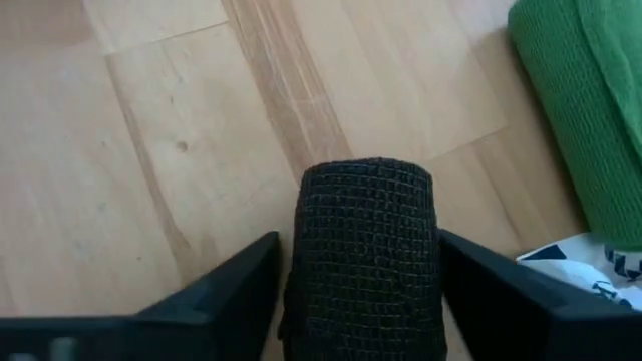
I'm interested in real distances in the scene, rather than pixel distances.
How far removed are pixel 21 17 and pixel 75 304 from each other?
3.81 inches

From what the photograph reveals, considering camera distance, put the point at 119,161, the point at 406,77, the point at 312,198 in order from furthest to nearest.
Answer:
the point at 406,77 > the point at 119,161 > the point at 312,198

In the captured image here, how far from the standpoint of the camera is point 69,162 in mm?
103

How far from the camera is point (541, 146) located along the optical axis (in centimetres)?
13.0

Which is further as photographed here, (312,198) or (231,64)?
(231,64)

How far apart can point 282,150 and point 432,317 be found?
0.229 feet

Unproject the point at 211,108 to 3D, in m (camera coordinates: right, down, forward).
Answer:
(-0.039, -0.026, 0.113)

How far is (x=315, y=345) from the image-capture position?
74 mm

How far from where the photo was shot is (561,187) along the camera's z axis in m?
0.13

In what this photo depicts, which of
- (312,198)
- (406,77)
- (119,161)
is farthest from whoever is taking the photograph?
(406,77)

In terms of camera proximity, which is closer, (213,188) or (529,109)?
(213,188)

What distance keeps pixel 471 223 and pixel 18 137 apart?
6.12 inches

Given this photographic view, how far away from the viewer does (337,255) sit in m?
0.08

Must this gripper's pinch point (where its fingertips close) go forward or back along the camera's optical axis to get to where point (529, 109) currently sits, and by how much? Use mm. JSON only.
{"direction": "forward", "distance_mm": 23}

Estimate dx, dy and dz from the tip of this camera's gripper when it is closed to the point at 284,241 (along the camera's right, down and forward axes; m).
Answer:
(-0.023, 0.000, -0.001)

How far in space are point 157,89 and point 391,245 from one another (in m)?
0.09

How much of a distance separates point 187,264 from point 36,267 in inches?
1.70

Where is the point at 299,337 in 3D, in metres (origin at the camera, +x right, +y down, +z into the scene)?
(-0.006, 0.037, 0.077)

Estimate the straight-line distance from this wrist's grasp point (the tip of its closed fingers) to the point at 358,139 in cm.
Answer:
3.6

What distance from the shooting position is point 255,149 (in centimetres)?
11.2

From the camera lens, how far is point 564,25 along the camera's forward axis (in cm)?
11.3

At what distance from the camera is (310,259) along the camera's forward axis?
3.14 inches

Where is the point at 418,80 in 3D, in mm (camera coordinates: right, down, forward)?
(37, -40, 127)

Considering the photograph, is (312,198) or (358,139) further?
(358,139)

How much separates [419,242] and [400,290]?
0.01 m

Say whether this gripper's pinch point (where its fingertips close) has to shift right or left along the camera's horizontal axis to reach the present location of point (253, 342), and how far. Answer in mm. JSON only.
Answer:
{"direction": "left", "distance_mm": 27}

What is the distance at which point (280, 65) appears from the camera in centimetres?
11.9
